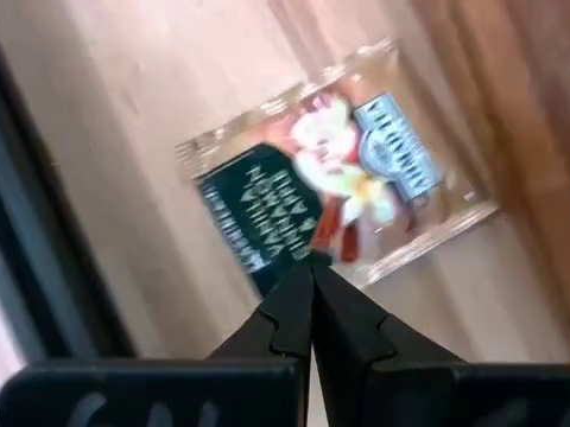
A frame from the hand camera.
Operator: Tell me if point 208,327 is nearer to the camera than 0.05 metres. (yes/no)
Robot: No.
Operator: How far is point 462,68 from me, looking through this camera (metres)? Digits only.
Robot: 0.113
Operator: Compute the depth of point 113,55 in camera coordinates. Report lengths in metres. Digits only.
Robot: 0.126
